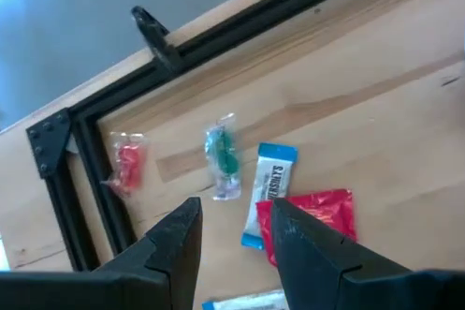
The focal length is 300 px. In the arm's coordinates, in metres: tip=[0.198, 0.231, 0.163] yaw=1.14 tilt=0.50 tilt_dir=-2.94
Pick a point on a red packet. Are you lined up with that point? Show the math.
Red packet: pixel (326, 204)
Going straight down, the gripper lands at: (283, 191)
Gap right in the picture ~ 0.038 m
Gap up in the picture ~ -0.010 m
Picture right, in the arm's axes = (cos(yaw), sin(yaw)) = (cos(1.14), sin(1.14)) = (0.418, 0.909)
Picture up, in the arm's axes = (-sin(yaw), cos(yaw)) = (-0.909, 0.418)
Move = gap right * picture right + gap up * picture up = 0.038 * (0.418, 0.909) + (-0.010) * (-0.909, 0.418) = (0.025, 0.030) m
Target = tip + move = (0.198, 0.231) + (0.025, 0.030) = (0.223, 0.261) m
Distance to move = sqrt(0.025**2 + 0.030**2) = 0.039 m
Lined up (within 0.02 m)? 0.039 >= 0.02, so no
